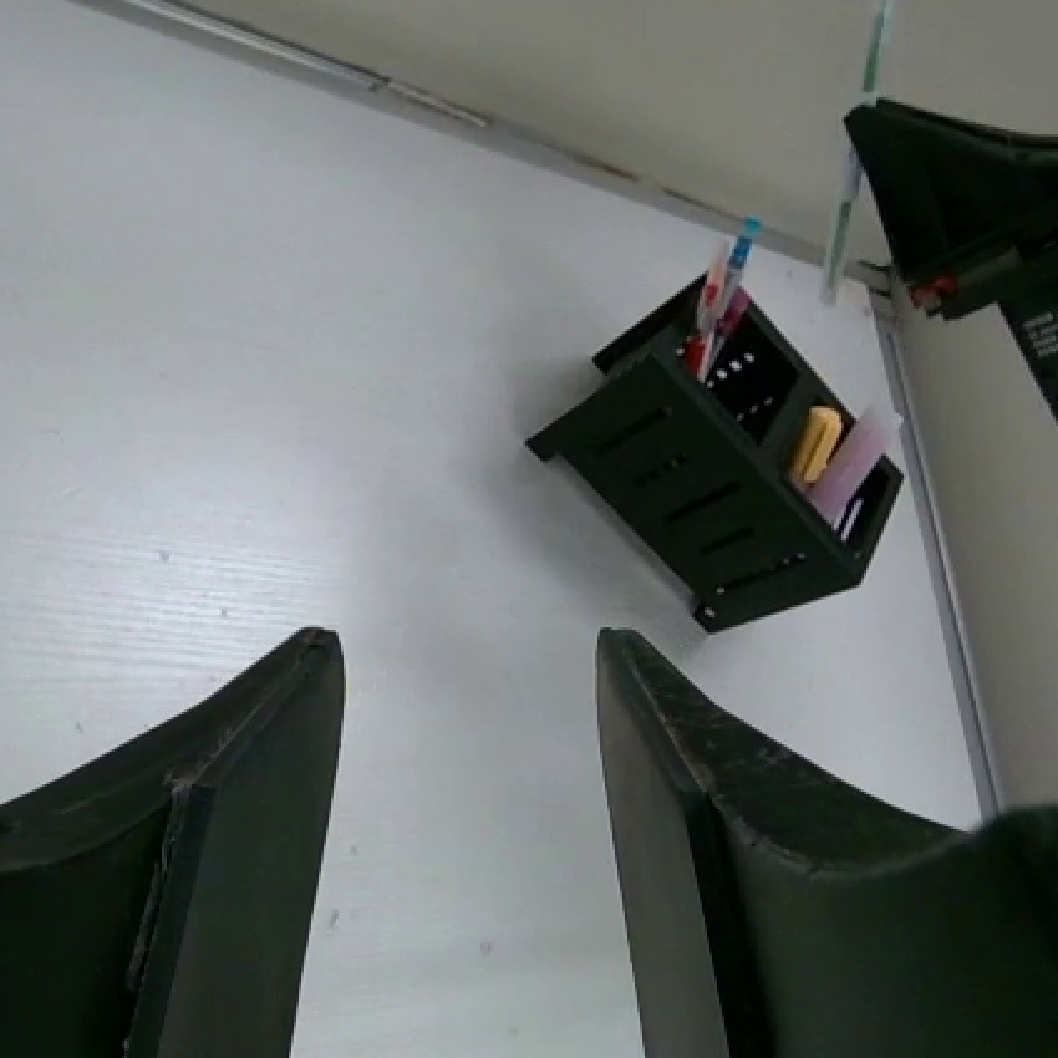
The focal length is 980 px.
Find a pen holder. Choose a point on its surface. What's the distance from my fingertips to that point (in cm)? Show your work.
Where the fingertips would meet: pixel (466, 645), depth: about 14.9 cm
Pen holder: pixel (683, 451), depth: about 57.1 cm
Forward = object depth - fingertip depth = 57.1 - 14.9 = 42.2 cm
Right of the fingertips: about 11.0 cm
Down from the fingertips: about -6.7 cm
Distance = sqrt(forward^2 + right^2 + down^2) = sqrt(42.2^2 + 11.0^2 + (-6.7)^2) = 44.1 cm
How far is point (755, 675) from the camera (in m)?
0.69
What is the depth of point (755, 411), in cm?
62.6
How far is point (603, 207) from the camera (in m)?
0.76
